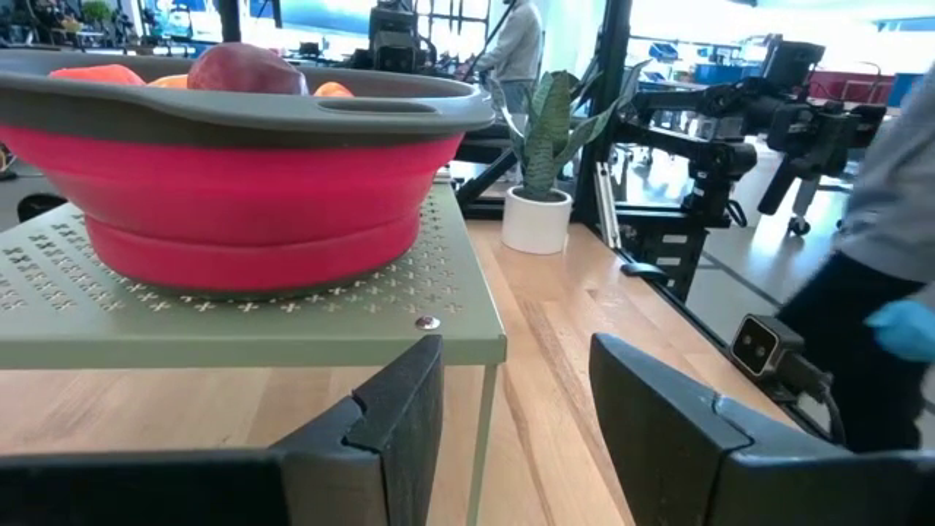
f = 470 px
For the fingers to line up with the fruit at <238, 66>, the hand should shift 103 mm to the left.
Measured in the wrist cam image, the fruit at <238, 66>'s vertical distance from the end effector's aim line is 67 mm up.
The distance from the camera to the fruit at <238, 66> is 187 mm.
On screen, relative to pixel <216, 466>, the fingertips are higher.
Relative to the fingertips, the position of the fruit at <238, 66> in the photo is higher.
